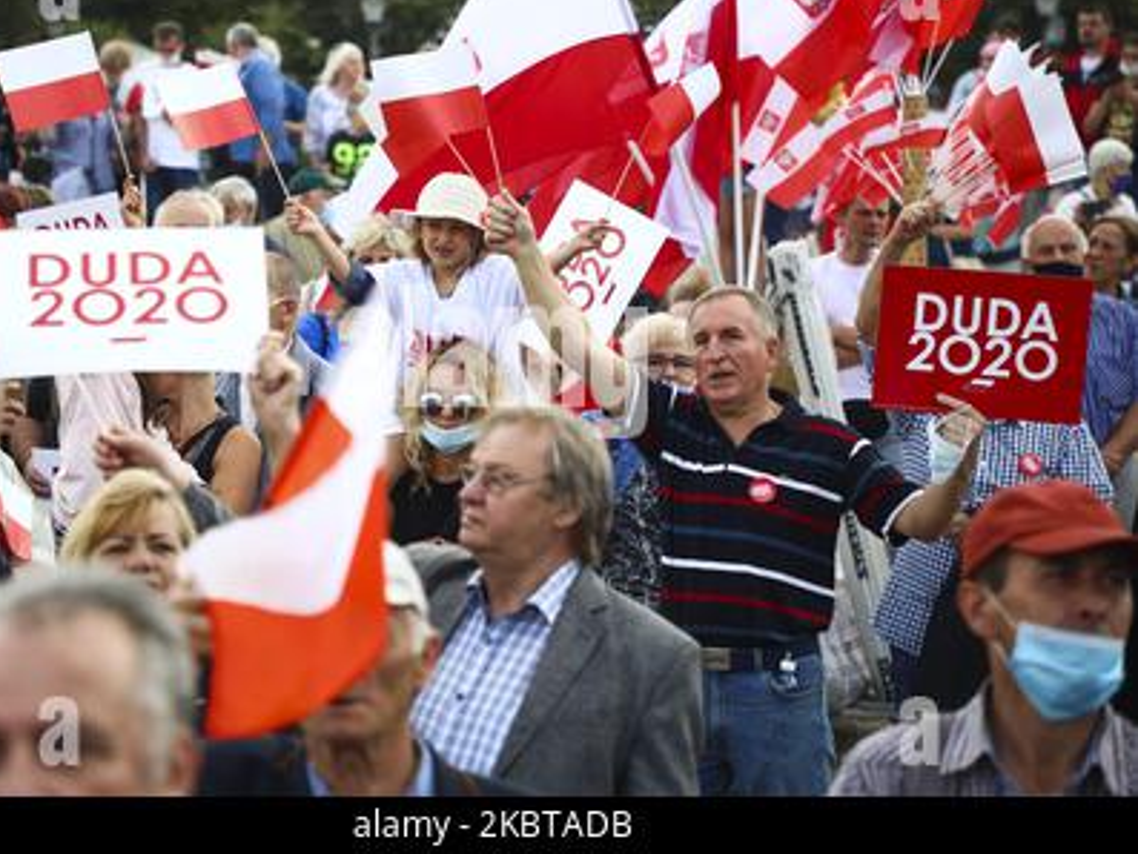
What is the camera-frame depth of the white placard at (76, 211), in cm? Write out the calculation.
Edge pixels: (15, 218), (122, 212)
Actual span parallel to the image plane ≈ 35.6 cm
Span in the image = √((122 - 15)² + (218 - 212)²) = 107 px
Focal length ≈ 2990 px
Distance = focal length · actual span / span in the image = 2990 · 35.6 / 107 = 994.8 cm
